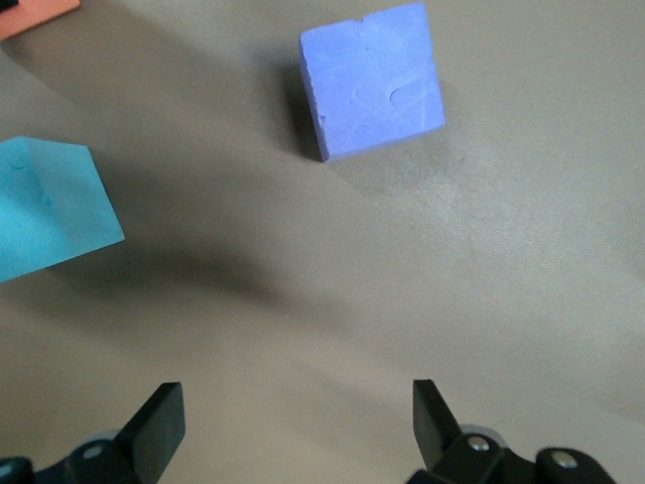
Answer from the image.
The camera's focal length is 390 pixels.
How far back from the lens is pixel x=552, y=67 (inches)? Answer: Looking through the camera, pixel x=552, y=67 is about 9.5 inches away.
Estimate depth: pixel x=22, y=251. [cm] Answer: In camera coordinates, pixel x=22, y=251 has a depth of 18.9 centimeters.
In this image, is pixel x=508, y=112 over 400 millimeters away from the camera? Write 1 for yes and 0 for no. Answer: 0
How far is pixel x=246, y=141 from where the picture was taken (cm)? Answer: The camera sees pixel x=246, y=141 at a depth of 24.2 centimeters.
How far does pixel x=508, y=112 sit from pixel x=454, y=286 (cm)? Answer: The actual distance between pixel x=454, y=286 and pixel x=508, y=112 is close to 11.7 centimeters.
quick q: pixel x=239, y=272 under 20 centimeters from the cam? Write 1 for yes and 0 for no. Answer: 0
